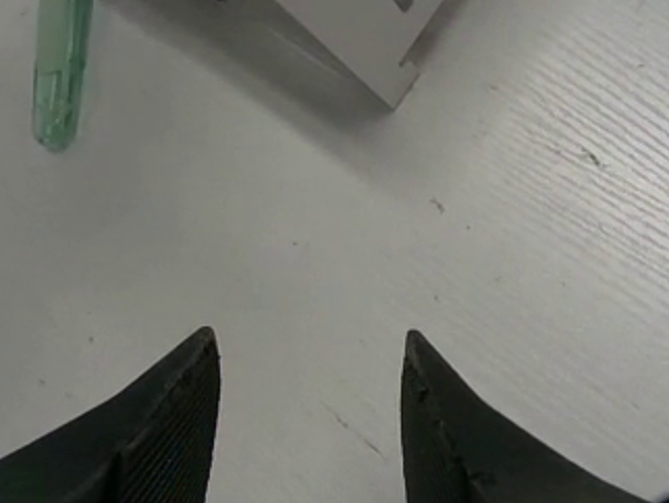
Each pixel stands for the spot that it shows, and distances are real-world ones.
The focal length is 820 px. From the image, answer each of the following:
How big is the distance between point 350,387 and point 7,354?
0.613 ft

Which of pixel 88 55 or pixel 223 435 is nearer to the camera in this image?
pixel 223 435

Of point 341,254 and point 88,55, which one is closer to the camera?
point 341,254

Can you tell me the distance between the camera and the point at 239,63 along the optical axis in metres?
0.38

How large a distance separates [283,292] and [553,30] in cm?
15.2

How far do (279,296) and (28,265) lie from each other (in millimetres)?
145

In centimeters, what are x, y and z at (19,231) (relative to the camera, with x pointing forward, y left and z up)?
(41.6, 16.1, 1.0)

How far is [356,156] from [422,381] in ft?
0.76

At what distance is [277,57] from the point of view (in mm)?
369

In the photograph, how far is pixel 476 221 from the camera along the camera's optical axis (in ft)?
1.04

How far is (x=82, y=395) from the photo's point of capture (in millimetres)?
382

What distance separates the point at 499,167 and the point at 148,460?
9.70 inches

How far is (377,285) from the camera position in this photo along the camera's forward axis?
0.33m

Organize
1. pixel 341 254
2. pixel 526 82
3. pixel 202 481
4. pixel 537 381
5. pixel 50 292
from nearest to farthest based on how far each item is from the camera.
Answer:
pixel 202 481 < pixel 537 381 < pixel 526 82 < pixel 341 254 < pixel 50 292

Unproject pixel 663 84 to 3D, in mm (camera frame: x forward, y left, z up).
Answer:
(296, -121, 61)

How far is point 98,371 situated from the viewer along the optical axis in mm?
380

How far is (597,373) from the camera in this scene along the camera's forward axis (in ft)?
0.95

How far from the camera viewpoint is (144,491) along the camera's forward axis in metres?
0.09

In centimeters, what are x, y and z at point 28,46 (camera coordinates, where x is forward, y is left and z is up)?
(43.7, 16.4, 11.0)

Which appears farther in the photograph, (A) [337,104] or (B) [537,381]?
(A) [337,104]

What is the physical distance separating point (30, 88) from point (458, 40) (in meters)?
0.23

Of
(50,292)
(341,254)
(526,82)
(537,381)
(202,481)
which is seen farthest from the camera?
(50,292)

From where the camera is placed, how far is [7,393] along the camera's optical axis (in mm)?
401
